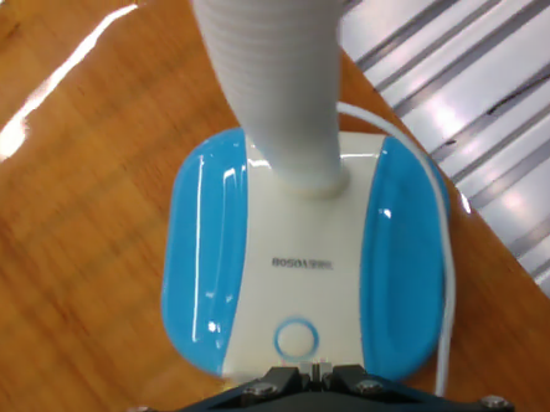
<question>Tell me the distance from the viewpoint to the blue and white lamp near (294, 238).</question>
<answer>32.9 centimeters</answer>
